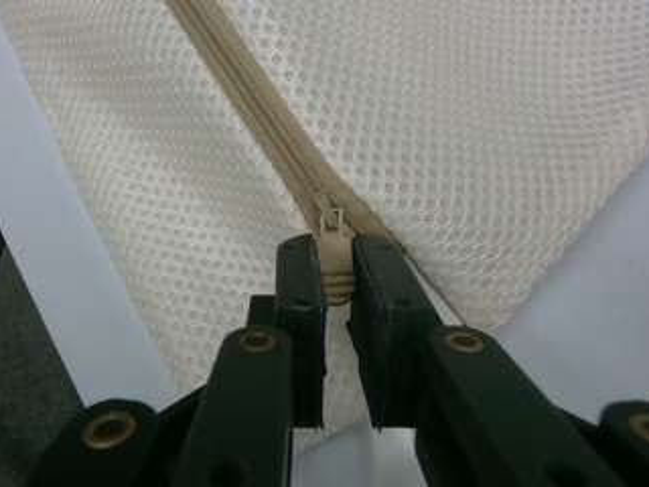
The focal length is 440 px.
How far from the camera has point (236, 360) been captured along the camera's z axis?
6.3cm

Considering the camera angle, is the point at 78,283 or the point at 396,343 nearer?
the point at 396,343

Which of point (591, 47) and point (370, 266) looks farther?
point (591, 47)

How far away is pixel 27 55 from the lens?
0.151 m

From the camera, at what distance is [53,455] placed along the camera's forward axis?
5.0 centimetres

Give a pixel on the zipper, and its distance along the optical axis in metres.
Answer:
[242, 92], 0.114 metres

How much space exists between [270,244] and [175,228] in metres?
0.027

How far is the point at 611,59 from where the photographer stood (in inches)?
5.36

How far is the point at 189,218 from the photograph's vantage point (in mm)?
117

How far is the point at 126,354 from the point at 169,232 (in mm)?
45

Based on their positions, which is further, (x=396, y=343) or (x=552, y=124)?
(x=552, y=124)

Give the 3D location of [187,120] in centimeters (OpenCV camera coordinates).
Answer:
(-3.8, -3.4, 11.9)

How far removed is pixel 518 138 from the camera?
0.125m

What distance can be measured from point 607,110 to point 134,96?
0.137 metres

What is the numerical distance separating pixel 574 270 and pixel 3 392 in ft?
0.680

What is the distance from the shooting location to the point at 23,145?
0.148 metres

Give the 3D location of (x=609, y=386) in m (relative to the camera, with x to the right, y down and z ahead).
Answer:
(0.078, 0.040, 0.126)

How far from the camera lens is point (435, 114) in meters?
0.123
